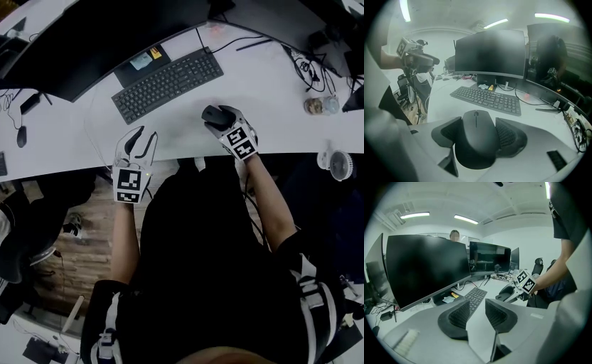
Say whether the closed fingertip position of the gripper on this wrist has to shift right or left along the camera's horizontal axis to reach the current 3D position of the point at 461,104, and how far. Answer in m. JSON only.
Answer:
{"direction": "left", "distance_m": 0.081}

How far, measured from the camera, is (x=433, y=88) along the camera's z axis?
1.612 feet

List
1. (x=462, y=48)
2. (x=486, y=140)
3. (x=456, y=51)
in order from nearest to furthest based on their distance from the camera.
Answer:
(x=486, y=140) → (x=462, y=48) → (x=456, y=51)

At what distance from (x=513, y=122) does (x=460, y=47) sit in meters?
0.575

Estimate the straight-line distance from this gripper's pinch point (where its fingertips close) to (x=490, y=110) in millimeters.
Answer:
142

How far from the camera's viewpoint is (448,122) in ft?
0.240

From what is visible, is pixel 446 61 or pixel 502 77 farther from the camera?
pixel 446 61

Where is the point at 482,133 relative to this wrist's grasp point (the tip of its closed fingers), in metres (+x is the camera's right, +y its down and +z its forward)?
(0.013, 0.017, -0.031)

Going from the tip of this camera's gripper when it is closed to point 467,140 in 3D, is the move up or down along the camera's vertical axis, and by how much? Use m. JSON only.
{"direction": "down", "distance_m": 0.022}

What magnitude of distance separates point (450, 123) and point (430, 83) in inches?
105.87

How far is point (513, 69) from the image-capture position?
27.6 centimetres

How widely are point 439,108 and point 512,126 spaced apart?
1.020ft

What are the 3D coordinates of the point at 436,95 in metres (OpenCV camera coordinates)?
(-0.326, 0.034, 0.359)

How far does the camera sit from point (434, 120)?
173mm

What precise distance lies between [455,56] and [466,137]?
0.567 meters

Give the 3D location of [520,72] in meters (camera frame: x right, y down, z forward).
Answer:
(0.249, -0.111, 0.262)

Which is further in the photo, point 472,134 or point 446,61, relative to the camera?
point 446,61

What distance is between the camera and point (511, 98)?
0.264 metres

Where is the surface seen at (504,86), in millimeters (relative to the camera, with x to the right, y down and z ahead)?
(238, -42, 464)

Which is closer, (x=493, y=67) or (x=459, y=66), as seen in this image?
(x=493, y=67)

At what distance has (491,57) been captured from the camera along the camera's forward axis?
311mm

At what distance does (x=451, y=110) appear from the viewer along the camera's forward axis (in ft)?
0.760

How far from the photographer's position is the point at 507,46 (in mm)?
247

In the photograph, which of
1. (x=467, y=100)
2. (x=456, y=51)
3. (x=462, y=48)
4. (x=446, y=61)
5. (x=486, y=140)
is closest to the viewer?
(x=486, y=140)

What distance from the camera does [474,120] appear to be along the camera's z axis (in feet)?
0.325

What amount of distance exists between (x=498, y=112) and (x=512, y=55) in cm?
33.0

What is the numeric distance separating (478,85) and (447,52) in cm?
291.3
